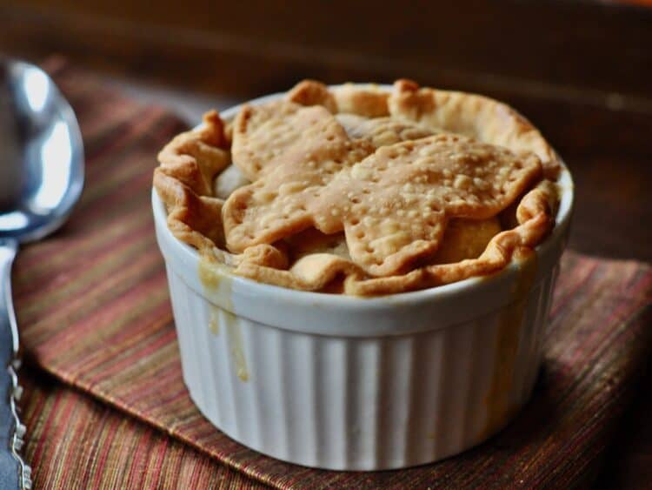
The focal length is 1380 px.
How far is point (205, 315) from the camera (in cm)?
34.5
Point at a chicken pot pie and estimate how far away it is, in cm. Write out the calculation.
Position in the image: (362, 188)
Edges: (157, 191), (554, 184)
Size in pixels = √((554 - 157)² + (191 - 184)²) = 397 px
Physical size ≈ 10.0 cm
Depth = focal length × physical size / size in pixels = 1380 × 10.0 / 397 = 34.8 cm
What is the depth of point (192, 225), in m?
0.343
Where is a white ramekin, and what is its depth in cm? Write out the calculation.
Position in the image: (361, 356)
Edges: (183, 359), (538, 356)
Size in pixels = √((538 - 183)² + (359 - 356)²) = 355 px
Physical size ≈ 8.8 cm
Depth = focal length × physical size / size in pixels = 1380 × 8.8 / 355 = 34.2 cm
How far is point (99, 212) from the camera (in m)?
0.463
